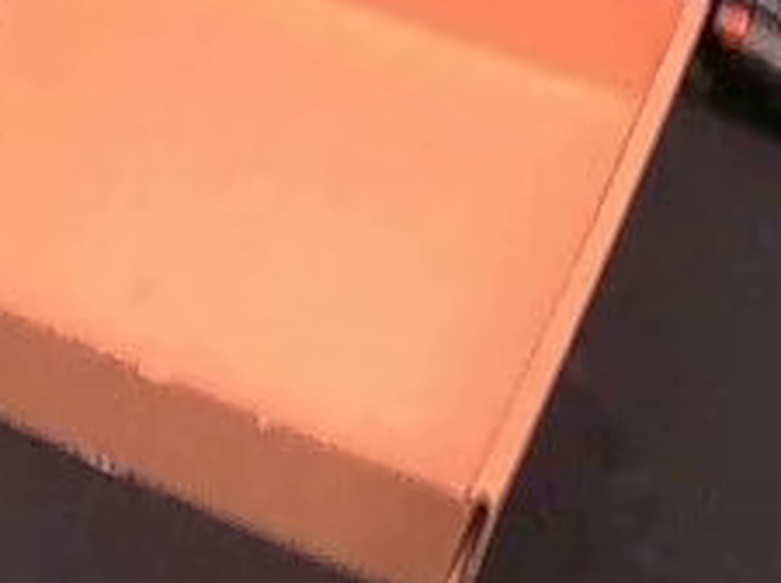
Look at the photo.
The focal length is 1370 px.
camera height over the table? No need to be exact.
roughly 24 centimetres
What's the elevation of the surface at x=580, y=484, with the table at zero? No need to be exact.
roughly 0 centimetres
